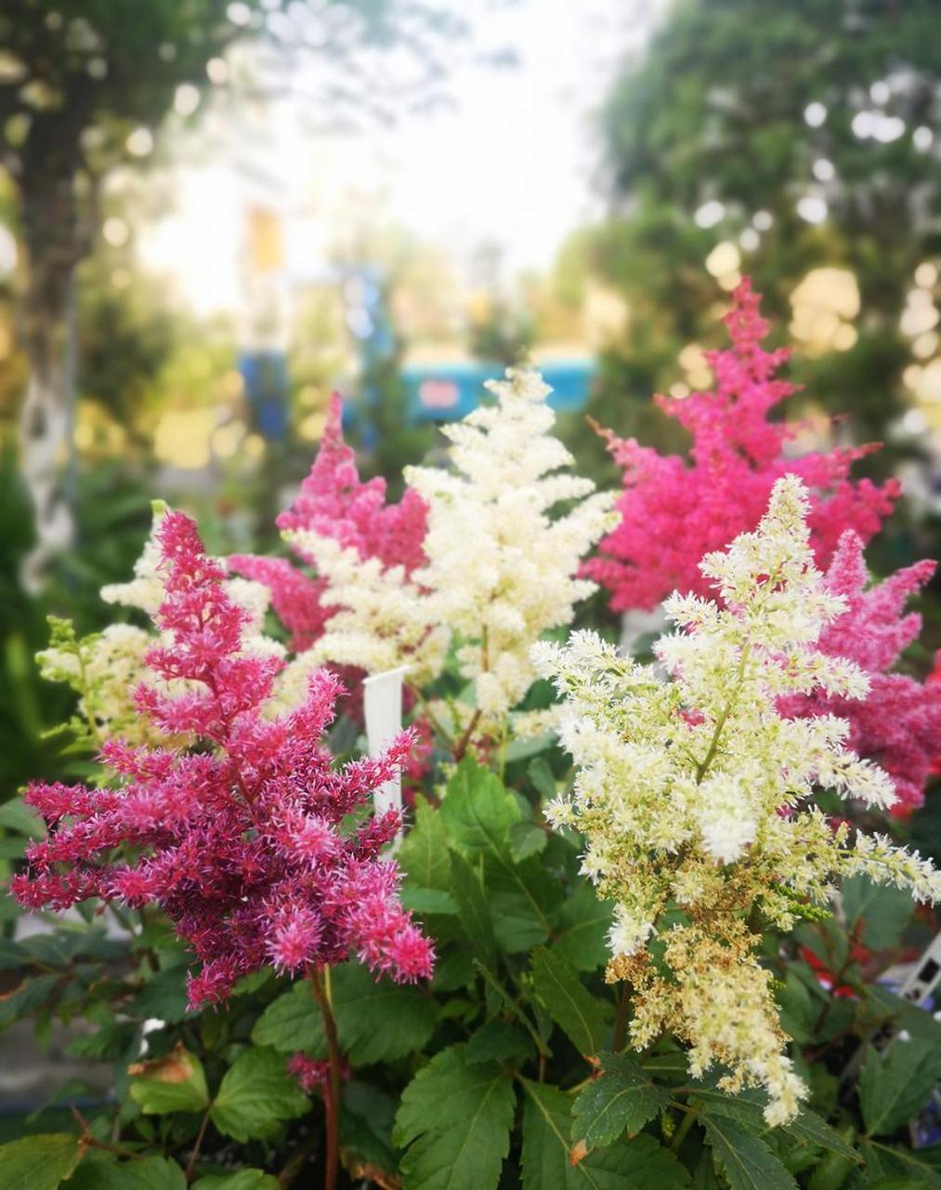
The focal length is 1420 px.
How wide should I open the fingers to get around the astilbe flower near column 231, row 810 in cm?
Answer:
14.8 cm
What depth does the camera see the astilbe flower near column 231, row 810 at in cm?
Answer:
51.9 cm
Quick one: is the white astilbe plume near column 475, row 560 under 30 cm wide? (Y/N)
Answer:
Y
